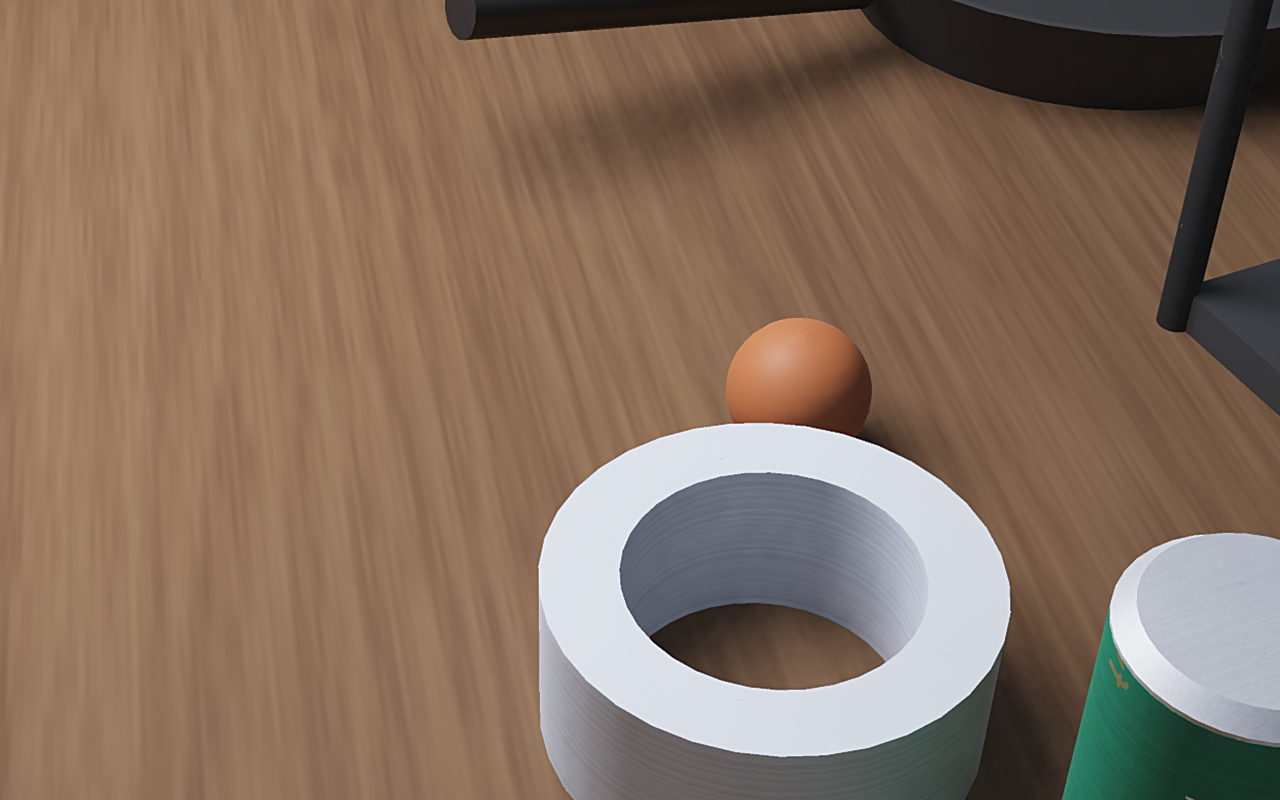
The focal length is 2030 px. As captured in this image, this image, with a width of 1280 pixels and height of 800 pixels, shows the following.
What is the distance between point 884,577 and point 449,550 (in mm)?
125

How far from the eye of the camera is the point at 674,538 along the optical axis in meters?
0.53

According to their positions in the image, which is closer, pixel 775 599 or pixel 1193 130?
pixel 775 599

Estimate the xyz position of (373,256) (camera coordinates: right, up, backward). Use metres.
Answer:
(-0.089, 0.048, -0.678)

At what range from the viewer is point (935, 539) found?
50.8 centimetres

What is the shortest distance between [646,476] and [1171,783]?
19.0 centimetres

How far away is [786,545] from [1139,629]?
18.3cm

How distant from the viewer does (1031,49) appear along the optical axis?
2.417 ft

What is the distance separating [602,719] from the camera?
471 millimetres

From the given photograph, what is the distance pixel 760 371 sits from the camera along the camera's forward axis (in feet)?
1.90

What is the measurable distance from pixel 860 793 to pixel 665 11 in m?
0.34

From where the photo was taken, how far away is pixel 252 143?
729 millimetres

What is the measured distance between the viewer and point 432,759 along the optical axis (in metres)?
0.51

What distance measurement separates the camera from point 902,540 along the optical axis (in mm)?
513

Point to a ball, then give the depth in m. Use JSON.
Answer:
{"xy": [800, 378], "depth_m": 0.573}

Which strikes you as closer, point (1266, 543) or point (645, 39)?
point (1266, 543)

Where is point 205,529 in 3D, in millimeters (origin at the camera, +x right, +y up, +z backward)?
(-123, -37, -573)

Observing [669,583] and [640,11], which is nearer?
[669,583]
